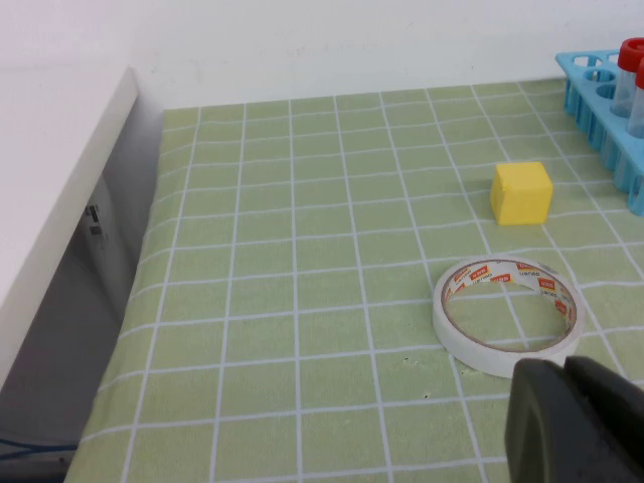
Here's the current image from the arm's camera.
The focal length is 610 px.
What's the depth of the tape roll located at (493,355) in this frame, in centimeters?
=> 38.4 centimeters.
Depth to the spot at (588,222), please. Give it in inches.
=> 19.9 inches.
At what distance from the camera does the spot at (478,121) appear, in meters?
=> 0.650 meters.
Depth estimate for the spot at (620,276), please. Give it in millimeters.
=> 456 millimeters.
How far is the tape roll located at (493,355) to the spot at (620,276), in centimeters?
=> 14.2 centimeters.
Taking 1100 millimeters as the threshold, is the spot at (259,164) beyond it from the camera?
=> No.
